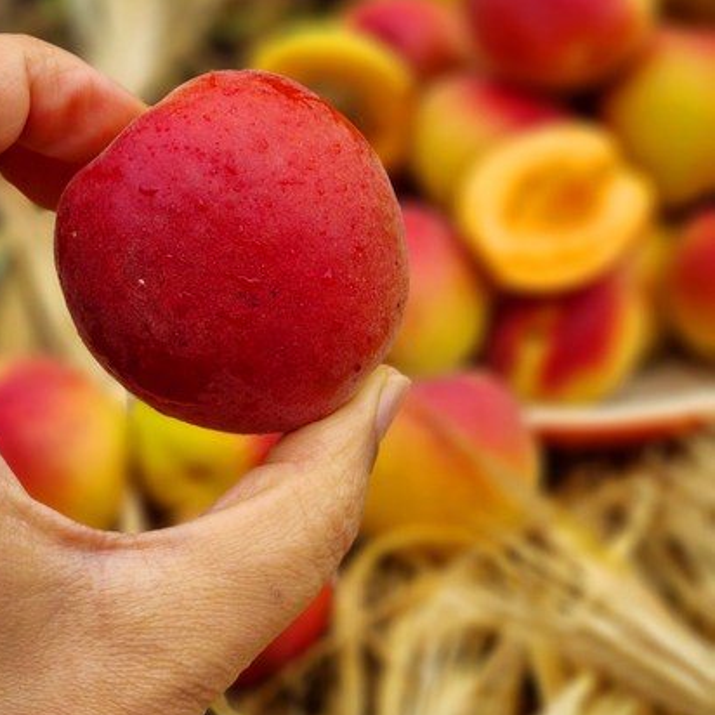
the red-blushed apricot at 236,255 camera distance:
230 millimetres
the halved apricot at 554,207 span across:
43 millimetres
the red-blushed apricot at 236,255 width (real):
46 millimetres
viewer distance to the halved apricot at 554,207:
503 millimetres
